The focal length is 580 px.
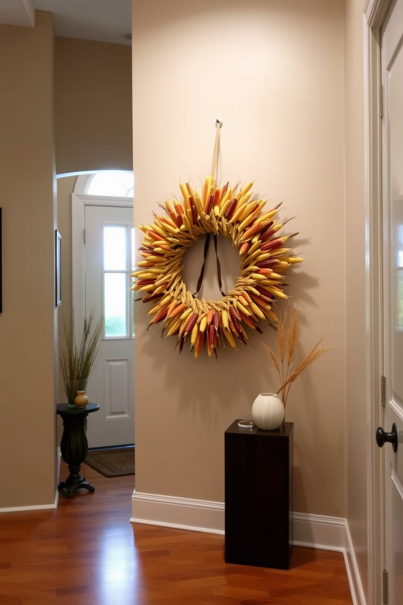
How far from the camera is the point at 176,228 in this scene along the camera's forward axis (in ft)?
10.4

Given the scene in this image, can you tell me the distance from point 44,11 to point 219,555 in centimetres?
340

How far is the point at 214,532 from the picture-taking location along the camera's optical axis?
126 inches

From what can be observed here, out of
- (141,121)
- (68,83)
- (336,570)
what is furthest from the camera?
(68,83)

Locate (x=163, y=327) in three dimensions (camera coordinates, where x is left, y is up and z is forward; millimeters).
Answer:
(220, -141, 3316)

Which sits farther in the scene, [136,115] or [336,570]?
[136,115]

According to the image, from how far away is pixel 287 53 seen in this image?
3094mm

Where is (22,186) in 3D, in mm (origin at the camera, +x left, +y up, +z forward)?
(1127, 730, 3646)

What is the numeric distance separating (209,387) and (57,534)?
1.18m

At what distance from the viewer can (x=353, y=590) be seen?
247 cm

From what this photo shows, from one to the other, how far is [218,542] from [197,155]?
212 centimetres

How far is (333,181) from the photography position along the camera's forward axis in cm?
302

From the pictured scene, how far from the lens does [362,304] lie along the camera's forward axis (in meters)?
2.22

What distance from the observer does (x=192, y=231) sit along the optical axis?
3178 millimetres

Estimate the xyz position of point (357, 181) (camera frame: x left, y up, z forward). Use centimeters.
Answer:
(-65, 51, 241)

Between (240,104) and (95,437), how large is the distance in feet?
11.0

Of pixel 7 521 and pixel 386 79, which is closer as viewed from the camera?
pixel 386 79

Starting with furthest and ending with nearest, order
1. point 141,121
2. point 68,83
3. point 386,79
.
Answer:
point 68,83 → point 141,121 → point 386,79

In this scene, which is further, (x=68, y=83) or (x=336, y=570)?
(x=68, y=83)

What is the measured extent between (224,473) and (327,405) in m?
0.65

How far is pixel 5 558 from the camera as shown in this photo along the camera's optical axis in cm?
293

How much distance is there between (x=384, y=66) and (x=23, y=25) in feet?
8.65

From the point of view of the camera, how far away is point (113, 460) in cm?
480
